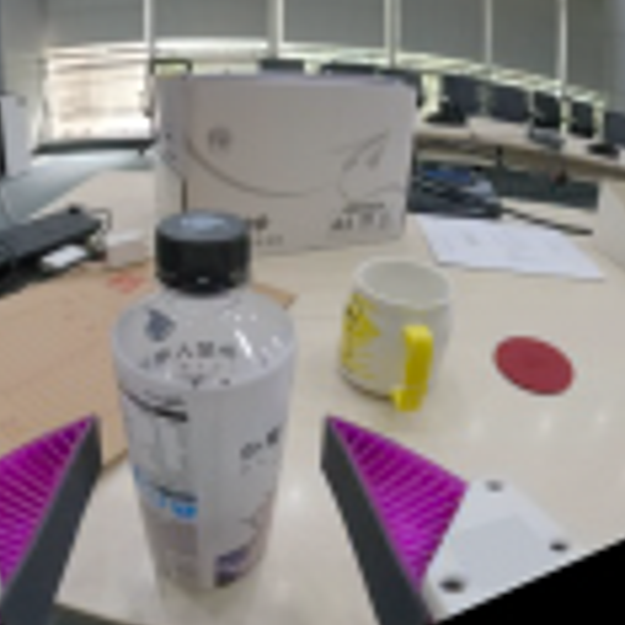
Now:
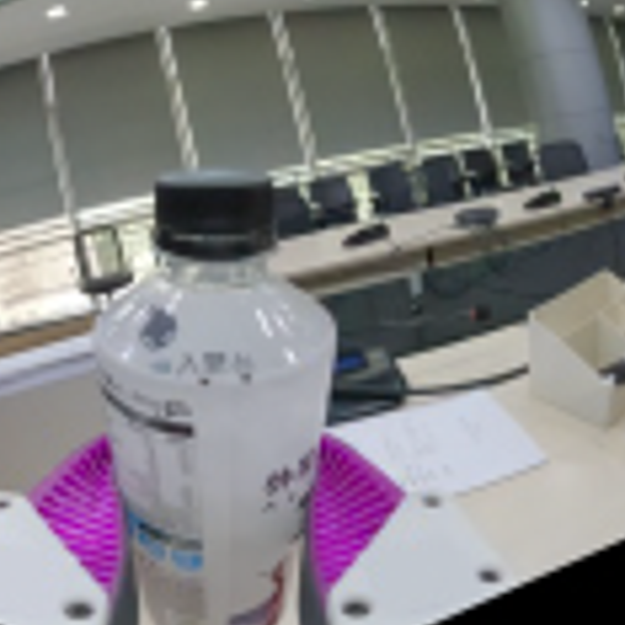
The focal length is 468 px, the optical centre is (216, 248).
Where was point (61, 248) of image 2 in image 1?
[132, 71]
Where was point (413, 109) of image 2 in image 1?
[498, 37]
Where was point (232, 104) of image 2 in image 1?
out of view
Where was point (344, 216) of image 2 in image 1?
hidden
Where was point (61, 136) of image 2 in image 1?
out of view
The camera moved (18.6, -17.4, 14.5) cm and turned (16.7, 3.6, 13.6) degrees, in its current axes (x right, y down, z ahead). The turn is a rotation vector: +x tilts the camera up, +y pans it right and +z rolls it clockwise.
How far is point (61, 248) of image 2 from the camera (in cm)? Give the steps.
Match in image 1: (132, 71)
Lens distortion: too large to triangulate
Estimated depth ≈ 499.1 cm
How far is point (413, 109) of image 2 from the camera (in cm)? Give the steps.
Match in image 1: (498, 37)
Lens distortion: too large to triangulate
Estimated depth ≈ 537.4 cm
